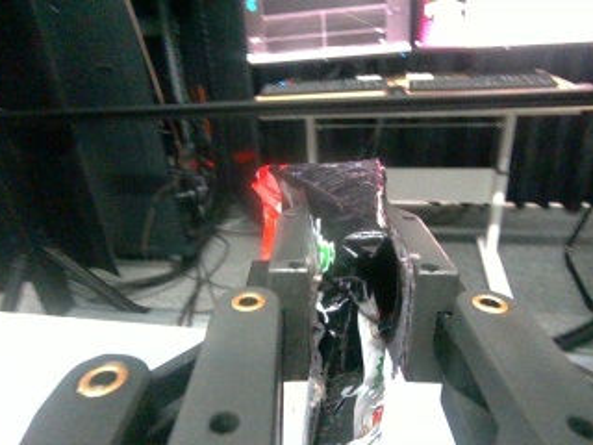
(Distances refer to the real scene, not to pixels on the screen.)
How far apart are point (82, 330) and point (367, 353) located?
1.874ft

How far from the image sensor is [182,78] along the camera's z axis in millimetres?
2102

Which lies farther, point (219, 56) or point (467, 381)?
point (219, 56)

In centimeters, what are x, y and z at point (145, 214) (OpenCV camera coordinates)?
(-63.8, -3.5, 171.2)

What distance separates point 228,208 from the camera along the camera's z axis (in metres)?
2.382

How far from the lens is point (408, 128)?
73.87 inches

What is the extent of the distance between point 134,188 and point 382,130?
1142 mm

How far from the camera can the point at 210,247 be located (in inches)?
80.70

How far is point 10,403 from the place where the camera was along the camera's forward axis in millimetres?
455

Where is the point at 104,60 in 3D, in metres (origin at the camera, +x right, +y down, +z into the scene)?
(-0.689, -0.584, 1.453)

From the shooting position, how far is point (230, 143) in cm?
228.7

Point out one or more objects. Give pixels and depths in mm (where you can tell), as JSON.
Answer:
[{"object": "crumpled bag", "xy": [345, 243], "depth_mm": 91}, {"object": "keyboard", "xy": [479, 82]}]

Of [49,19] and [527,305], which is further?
[527,305]

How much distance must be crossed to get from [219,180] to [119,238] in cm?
73.8

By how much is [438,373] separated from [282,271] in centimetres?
3.9

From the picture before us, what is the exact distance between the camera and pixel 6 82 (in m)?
1.269

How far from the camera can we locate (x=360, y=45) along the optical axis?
1.552m
